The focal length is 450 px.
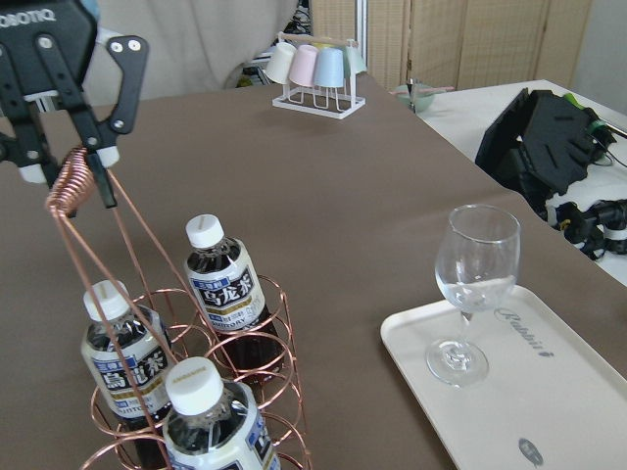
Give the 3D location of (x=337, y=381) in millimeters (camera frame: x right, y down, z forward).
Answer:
(26, 169, 518)

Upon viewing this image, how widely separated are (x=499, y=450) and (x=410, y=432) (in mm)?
85

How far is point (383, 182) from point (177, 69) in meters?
1.34

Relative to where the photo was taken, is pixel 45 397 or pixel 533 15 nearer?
pixel 45 397

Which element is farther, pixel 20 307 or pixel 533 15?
pixel 533 15

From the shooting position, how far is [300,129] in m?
1.11

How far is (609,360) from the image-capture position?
52.2 cm

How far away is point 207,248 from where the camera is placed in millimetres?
424

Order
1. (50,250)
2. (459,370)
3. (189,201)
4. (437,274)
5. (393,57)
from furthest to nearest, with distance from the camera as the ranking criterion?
(393,57) > (189,201) > (50,250) > (459,370) > (437,274)

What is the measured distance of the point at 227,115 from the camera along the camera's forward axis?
122.1 centimetres

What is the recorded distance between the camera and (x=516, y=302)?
0.60 meters

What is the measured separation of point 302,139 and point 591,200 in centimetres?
65.2

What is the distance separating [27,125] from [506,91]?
1584 mm

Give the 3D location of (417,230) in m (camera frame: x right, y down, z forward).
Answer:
(0.170, -0.005, 0.748)

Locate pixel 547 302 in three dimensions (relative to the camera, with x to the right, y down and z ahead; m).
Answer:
(0.310, 0.091, 0.604)

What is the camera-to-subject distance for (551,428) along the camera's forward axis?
0.46 meters

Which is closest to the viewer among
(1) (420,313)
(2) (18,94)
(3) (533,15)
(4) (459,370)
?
(2) (18,94)

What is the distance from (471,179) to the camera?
0.87m

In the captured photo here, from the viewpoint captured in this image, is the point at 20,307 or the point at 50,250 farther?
the point at 50,250

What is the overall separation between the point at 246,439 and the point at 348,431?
0.21m

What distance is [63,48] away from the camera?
25.4 cm

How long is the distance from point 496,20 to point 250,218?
183.1cm

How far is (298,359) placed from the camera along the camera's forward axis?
0.55 meters
